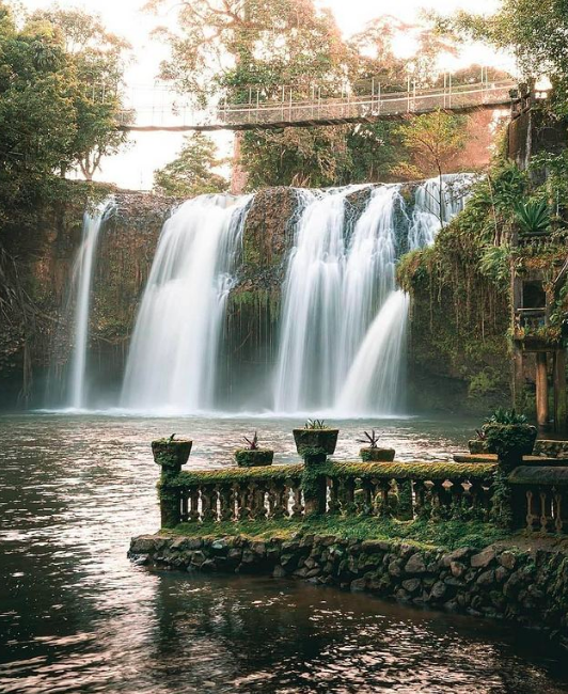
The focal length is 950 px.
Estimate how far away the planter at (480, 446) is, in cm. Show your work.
Edge pixels: (468, 450), (489, 450)
Real span: about 29.3 cm
Apparent span = 489 - 468 = 21 px
Distance = focal length * real span / apparent span = 950 * 29.3 / 21 = 1325.5 cm
